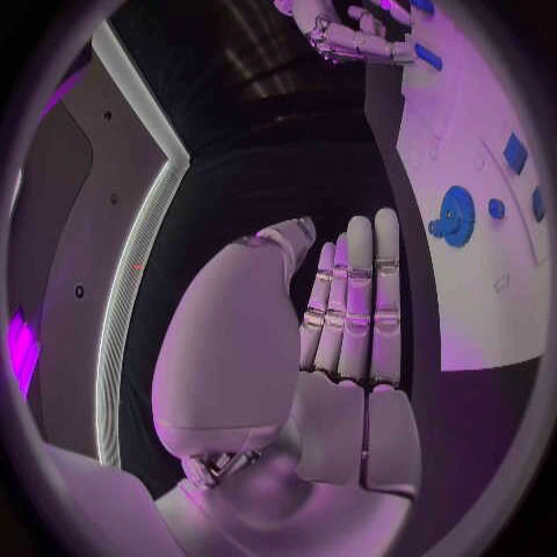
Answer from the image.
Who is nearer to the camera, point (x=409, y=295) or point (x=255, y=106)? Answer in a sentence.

Point (x=409, y=295) is closest.

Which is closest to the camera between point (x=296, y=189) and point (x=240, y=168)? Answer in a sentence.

I'd say point (x=296, y=189).

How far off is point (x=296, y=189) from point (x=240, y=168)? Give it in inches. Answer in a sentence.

It's about 17.8 inches.

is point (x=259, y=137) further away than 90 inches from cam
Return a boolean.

false

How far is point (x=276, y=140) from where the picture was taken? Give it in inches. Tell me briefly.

Approximately 34.1 inches.

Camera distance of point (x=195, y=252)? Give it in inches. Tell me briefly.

33.4 inches.

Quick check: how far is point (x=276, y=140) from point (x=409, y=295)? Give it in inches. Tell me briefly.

Estimated: 39.0 inches.

